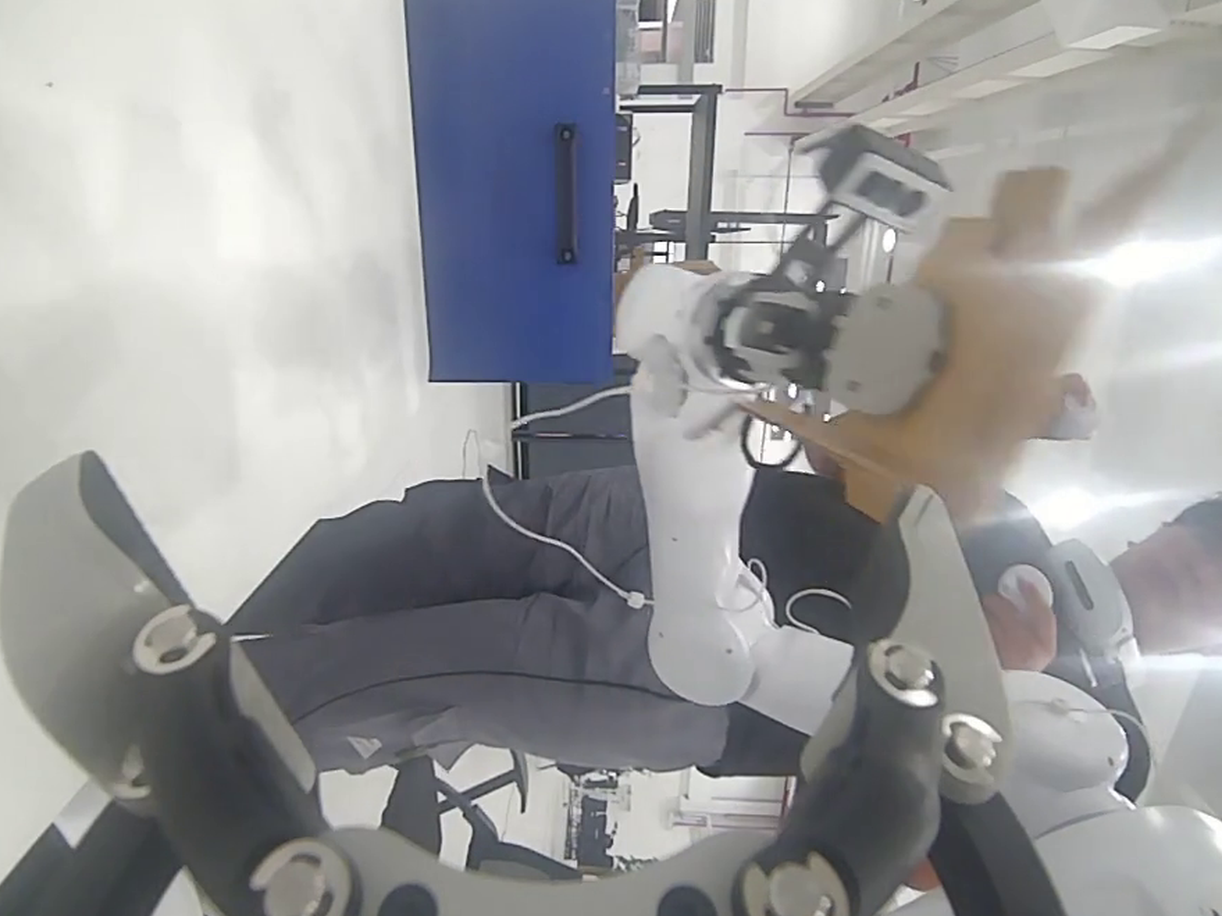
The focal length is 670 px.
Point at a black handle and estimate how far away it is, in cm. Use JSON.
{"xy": [566, 129], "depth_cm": 66.4}
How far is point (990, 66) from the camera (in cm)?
512.8
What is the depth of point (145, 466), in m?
0.261
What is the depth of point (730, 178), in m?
6.774
